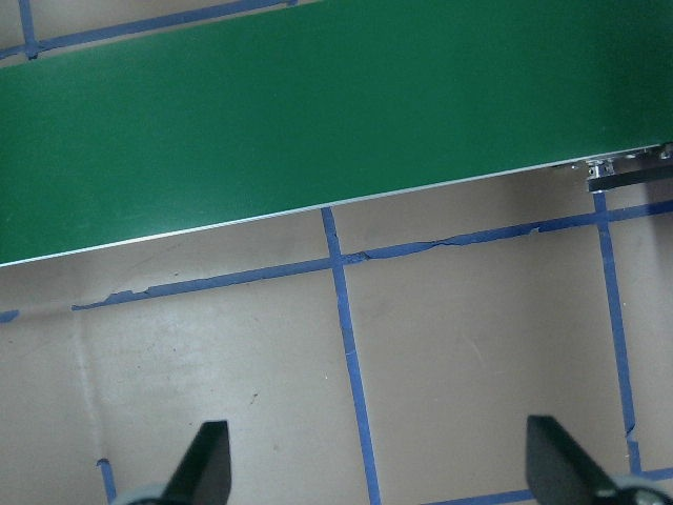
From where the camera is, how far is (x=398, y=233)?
0.441 metres

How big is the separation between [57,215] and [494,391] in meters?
0.398

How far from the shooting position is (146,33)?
1.439 feet

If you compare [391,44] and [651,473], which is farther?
[651,473]

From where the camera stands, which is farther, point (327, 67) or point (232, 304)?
point (232, 304)

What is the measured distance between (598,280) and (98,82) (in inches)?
17.63

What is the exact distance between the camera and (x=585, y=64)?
0.357 metres

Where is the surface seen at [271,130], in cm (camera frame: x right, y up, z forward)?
(-5.0, 9.1, 36.7)

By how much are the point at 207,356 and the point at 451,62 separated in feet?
1.072

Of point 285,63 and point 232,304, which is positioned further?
point 232,304

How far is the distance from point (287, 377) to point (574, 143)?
30.9cm

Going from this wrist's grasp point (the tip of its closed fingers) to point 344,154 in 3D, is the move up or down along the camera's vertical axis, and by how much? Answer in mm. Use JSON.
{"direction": "up", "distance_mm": 131}

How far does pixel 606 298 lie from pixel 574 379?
7.8 cm

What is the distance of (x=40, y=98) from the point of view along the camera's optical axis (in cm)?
37.4

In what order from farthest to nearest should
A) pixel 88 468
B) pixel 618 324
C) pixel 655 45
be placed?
pixel 88 468
pixel 618 324
pixel 655 45

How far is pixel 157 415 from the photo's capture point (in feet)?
1.510

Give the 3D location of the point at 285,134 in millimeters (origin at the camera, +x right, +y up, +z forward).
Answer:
(-40, 89, 367)

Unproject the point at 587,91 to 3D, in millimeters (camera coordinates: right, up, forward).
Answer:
(182, 118, 357)

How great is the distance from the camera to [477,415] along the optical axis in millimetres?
448

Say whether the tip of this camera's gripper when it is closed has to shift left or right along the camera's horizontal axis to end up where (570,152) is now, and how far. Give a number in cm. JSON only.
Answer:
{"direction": "right", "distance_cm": 15.7}

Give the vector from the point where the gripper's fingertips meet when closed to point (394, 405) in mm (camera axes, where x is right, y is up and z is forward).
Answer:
(40, -83, 291)

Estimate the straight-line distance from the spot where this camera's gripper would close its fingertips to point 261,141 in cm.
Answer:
26.1

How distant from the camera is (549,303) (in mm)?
439

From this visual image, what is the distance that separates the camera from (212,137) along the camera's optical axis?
1.212 feet

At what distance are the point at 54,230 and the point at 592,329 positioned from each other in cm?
46.0

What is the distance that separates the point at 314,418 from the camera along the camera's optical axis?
1.493 feet

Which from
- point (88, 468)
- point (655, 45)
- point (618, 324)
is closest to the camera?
point (655, 45)
